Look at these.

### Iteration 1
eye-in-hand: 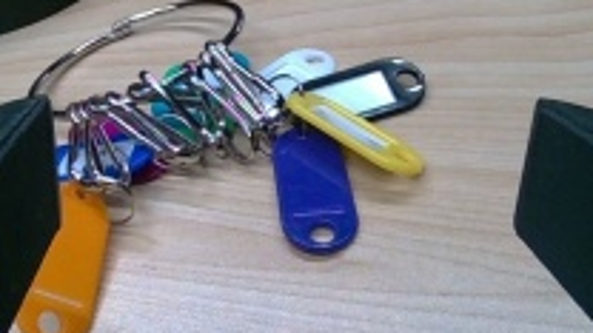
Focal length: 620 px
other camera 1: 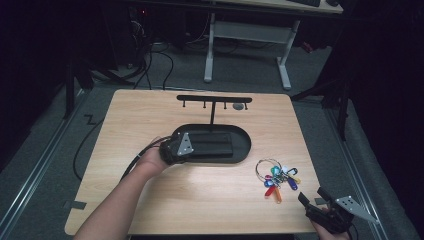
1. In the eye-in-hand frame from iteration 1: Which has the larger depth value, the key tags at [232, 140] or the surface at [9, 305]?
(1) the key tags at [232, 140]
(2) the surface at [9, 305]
(1) the key tags at [232, 140]

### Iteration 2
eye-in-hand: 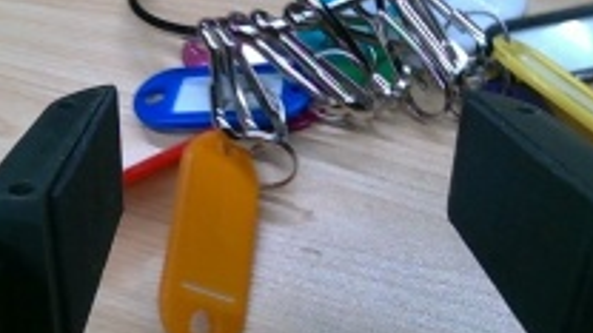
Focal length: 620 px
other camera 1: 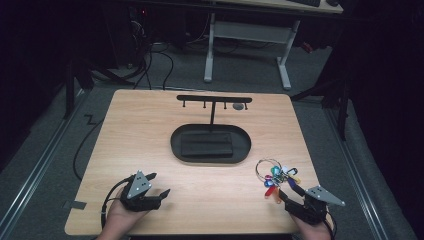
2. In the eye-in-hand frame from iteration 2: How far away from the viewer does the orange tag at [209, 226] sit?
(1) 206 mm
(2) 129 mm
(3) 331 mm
(2) 129 mm
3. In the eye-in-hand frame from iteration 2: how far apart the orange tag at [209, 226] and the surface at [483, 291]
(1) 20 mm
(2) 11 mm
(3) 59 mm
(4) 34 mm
(3) 59 mm
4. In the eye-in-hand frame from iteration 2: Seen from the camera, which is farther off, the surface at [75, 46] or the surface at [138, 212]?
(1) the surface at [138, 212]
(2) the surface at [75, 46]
(2) the surface at [75, 46]
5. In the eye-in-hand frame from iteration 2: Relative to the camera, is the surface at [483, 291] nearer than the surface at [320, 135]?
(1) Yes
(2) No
(1) Yes
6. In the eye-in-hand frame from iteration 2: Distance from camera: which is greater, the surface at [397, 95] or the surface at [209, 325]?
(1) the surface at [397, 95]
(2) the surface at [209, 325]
(1) the surface at [397, 95]
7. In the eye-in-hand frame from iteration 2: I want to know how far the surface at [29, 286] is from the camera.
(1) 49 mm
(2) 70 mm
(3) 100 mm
(2) 70 mm
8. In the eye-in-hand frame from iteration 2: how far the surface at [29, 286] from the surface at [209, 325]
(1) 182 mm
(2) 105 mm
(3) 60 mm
(3) 60 mm
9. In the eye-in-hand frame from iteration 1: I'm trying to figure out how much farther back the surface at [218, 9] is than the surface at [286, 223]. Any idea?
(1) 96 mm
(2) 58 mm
(1) 96 mm
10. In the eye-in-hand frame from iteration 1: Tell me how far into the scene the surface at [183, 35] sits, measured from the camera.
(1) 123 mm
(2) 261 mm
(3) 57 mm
(2) 261 mm
